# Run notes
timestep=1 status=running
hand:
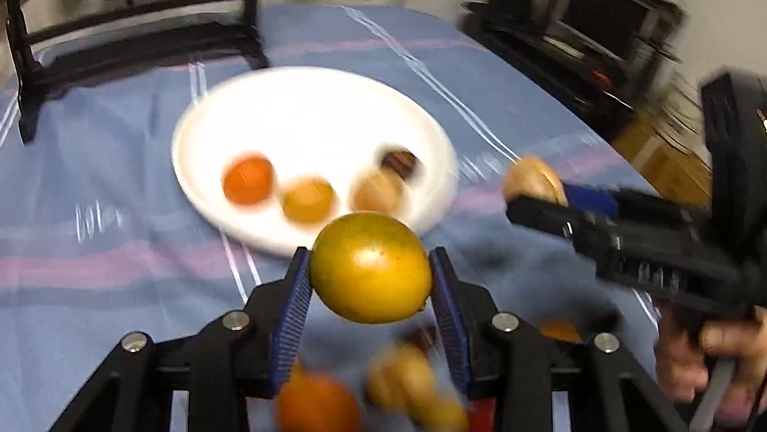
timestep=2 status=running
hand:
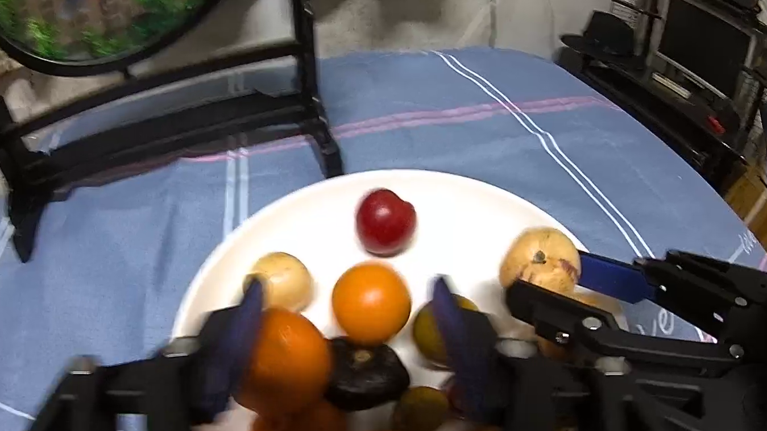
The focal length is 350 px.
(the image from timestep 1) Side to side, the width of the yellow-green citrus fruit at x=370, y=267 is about 4.0 centimeters.
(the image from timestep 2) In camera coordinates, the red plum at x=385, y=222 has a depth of 21.6 centimeters.
